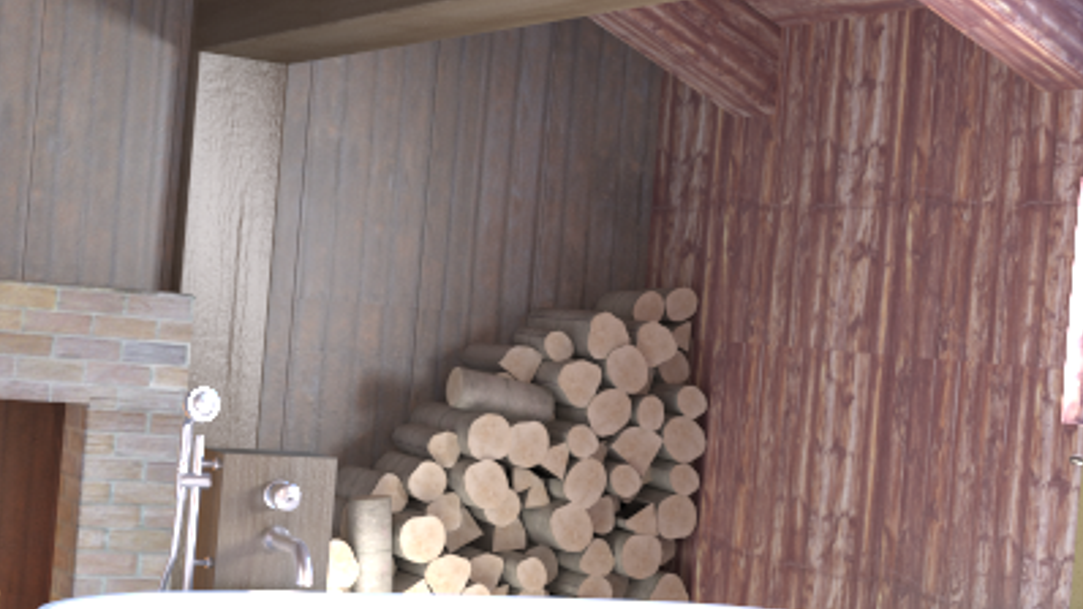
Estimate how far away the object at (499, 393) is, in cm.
695.3
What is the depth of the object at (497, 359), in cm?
716.4
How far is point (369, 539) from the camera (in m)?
6.638
